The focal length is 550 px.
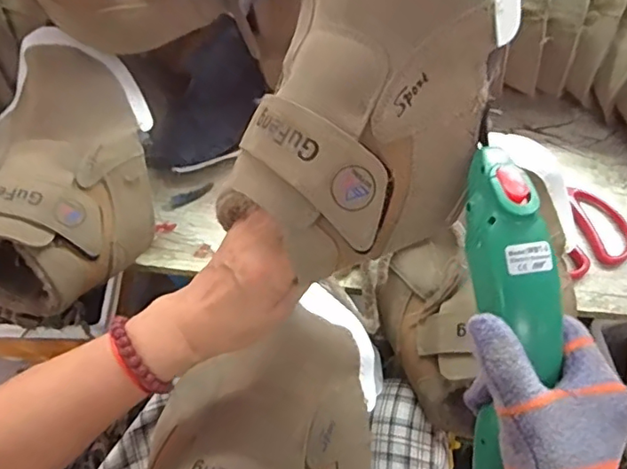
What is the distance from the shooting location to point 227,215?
396 mm

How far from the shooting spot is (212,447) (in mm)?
383

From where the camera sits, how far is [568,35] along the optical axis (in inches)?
22.80

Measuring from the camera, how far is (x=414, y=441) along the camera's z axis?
0.513 meters

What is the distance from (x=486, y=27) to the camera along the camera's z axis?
0.300 metres

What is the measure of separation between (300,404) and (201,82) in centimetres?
38.9

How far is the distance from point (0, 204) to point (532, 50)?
54.2 cm

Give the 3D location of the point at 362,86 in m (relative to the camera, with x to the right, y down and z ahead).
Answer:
(0.028, -0.084, 0.323)

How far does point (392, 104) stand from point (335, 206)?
66mm

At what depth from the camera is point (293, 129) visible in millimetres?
325

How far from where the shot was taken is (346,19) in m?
0.332

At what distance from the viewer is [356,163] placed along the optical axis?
1.039ft

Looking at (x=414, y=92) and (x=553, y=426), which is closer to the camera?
(x=553, y=426)

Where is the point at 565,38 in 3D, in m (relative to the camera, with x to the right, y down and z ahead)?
(0.261, -0.202, 0.582)

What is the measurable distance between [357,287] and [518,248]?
286 millimetres

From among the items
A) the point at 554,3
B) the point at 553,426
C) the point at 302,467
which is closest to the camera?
the point at 553,426

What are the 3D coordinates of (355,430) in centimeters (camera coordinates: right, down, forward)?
(3.3, 15.5, 42.5)

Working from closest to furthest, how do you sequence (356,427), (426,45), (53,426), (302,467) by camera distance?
(426,45), (53,426), (302,467), (356,427)

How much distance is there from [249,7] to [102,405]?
0.452 m

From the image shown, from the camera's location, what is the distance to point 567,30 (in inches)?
22.74

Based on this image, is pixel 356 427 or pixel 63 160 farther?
pixel 63 160

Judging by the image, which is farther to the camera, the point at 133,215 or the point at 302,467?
the point at 133,215

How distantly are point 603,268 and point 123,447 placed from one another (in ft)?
1.665
